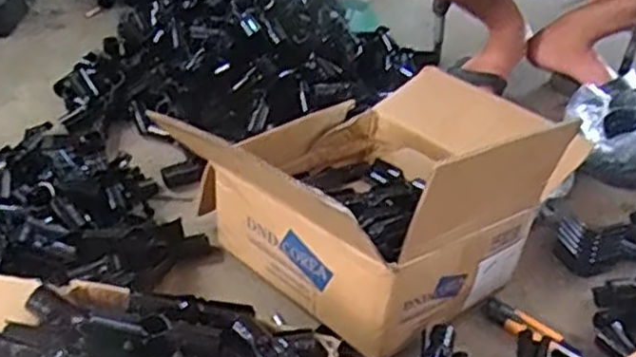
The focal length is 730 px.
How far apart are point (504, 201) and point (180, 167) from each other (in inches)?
19.96

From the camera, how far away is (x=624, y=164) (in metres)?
1.175

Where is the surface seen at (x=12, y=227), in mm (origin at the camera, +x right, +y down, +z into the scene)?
(-382, 61, 915)

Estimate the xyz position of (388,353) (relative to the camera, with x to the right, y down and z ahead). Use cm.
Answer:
(8.2, 20.3, 84.2)

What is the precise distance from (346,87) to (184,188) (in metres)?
0.329

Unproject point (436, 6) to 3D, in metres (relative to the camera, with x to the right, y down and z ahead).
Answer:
(0.231, -0.335, 1.413)

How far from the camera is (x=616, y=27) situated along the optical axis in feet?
4.348

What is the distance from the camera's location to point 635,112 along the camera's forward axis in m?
1.266

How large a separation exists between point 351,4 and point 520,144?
967mm

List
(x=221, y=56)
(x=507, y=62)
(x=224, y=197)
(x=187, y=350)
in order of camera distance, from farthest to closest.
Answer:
(x=507, y=62)
(x=221, y=56)
(x=224, y=197)
(x=187, y=350)

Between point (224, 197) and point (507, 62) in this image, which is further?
point (507, 62)

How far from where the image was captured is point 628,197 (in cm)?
117.0

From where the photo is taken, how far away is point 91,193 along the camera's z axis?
1.000 metres

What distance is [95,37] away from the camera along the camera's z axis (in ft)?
4.806

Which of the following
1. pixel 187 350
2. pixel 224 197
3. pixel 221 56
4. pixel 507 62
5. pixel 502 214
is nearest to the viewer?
pixel 187 350

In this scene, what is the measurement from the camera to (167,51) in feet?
4.202

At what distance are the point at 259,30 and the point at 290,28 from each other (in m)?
0.058

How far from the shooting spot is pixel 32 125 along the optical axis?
4.042 ft

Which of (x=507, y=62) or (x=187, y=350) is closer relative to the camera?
(x=187, y=350)

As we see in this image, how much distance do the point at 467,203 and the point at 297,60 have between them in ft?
1.700

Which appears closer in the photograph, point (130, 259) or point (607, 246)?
point (130, 259)

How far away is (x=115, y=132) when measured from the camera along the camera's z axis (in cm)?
122.7

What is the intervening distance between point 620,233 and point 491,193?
1.211 ft
